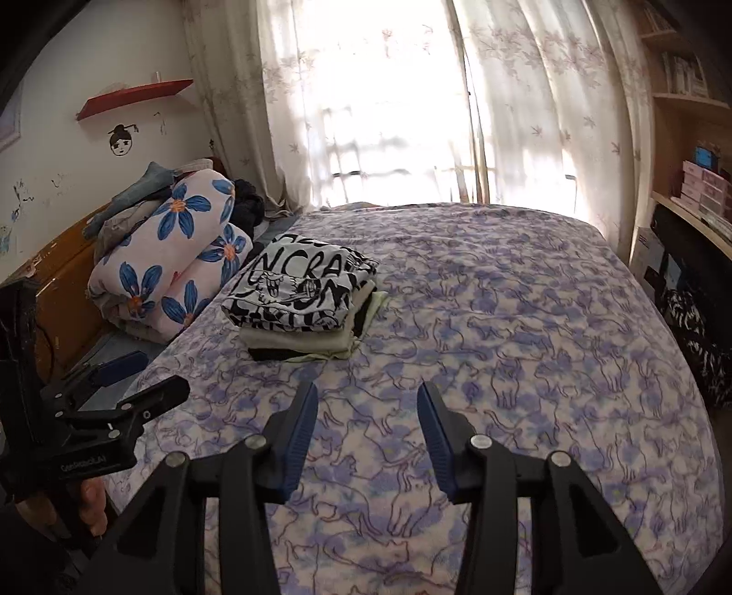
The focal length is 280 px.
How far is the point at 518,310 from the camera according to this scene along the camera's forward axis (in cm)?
58.4

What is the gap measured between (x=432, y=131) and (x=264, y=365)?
3.835ft

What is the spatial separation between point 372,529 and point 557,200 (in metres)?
1.432

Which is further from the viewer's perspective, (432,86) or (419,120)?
(419,120)

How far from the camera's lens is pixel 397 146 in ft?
3.790

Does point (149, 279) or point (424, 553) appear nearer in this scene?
point (424, 553)

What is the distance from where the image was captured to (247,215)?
1132 mm

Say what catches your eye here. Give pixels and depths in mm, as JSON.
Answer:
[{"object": "rolled flower-print quilt", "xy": [179, 256], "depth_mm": 714}, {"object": "bedspread", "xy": [526, 321], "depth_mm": 551}]

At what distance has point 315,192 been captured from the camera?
4.647ft

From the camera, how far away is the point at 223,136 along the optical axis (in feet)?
3.861

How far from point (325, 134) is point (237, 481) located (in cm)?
150.3

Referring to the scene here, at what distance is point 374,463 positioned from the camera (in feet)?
1.232

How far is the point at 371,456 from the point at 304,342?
0.930ft

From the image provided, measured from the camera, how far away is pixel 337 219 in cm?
122.9

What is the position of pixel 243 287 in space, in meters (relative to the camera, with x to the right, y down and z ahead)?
(-0.273, -0.062, 0.575)

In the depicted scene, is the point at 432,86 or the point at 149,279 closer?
the point at 149,279

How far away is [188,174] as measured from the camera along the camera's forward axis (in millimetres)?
802

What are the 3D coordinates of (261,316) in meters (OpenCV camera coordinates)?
(-0.211, 0.003, 0.536)
